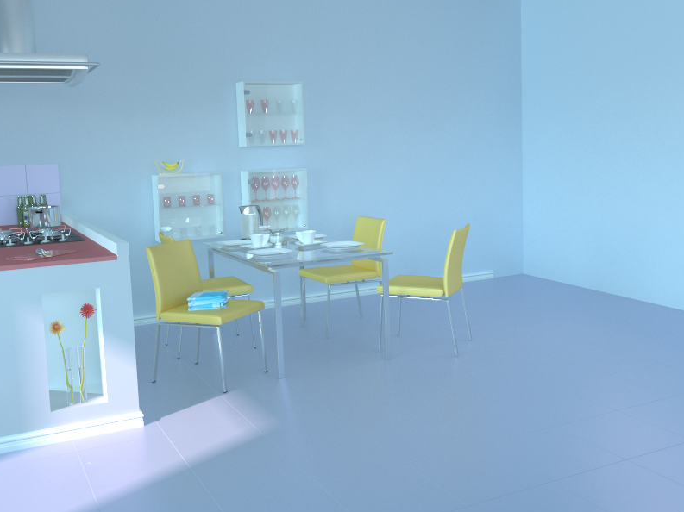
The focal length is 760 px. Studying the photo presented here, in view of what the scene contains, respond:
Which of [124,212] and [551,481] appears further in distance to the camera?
[124,212]

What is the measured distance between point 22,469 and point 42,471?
9 centimetres

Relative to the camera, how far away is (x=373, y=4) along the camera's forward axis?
579 centimetres

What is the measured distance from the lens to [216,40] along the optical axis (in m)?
5.28

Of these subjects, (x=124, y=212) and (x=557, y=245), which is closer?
(x=124, y=212)

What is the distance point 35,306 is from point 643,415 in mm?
2559

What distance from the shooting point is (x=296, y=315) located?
212 inches

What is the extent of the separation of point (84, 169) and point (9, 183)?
461 millimetres

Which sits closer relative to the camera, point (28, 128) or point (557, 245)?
point (28, 128)

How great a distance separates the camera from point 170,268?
3979 millimetres

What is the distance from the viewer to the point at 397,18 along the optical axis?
19.3 ft

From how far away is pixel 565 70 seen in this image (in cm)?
596

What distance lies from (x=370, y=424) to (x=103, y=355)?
1.16 m

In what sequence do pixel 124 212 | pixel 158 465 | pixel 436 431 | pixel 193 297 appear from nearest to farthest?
1. pixel 158 465
2. pixel 436 431
3. pixel 193 297
4. pixel 124 212

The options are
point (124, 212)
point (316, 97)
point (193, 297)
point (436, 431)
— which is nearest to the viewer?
point (436, 431)

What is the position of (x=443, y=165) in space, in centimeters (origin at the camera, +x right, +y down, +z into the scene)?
(83, -75, 623)

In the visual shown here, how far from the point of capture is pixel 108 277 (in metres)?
3.21

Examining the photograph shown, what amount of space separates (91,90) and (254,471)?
311 centimetres

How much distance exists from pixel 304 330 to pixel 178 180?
51.8 inches

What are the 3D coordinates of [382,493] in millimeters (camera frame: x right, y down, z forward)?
(138, 804, 2622)

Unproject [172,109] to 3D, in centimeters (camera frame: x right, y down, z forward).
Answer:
(-116, -101, 521)

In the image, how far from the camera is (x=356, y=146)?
5.86 meters

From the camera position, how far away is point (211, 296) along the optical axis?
153 inches
